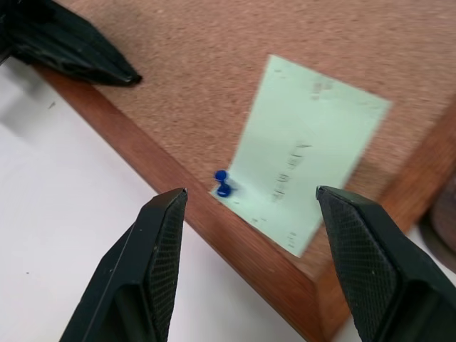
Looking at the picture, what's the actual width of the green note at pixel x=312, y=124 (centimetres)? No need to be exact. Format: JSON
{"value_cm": 5}
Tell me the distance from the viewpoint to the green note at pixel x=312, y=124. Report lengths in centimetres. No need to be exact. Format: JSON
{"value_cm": 13}
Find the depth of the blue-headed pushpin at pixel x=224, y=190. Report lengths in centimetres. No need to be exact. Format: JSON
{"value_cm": 14}
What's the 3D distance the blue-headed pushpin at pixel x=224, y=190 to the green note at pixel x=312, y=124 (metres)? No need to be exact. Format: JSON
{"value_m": 0.05}
